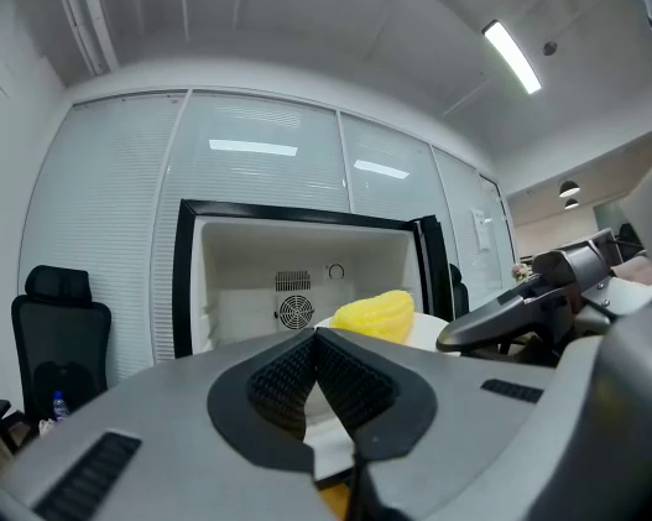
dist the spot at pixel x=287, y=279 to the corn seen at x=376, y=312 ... 11.6 inches
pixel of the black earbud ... not visible
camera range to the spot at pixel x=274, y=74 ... 39.2 inches
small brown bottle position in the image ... not in view
